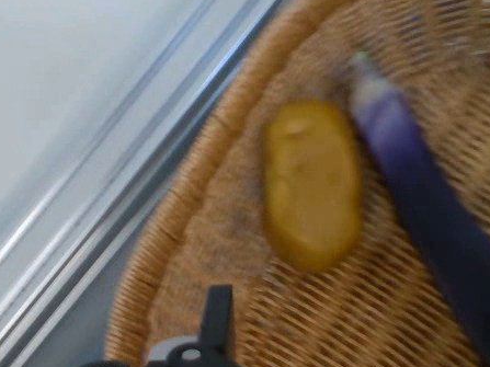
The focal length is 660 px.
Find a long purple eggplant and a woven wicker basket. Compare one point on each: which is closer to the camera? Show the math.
Long purple eggplant: pixel (487, 297), depth ≈ 31.5 cm
Woven wicker basket: pixel (481, 18), depth ≈ 35.4 cm
Depths: 31.5 < 35.4
Closer to the camera: long purple eggplant
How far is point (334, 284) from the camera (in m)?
0.365
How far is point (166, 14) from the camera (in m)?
0.506
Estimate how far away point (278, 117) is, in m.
0.350
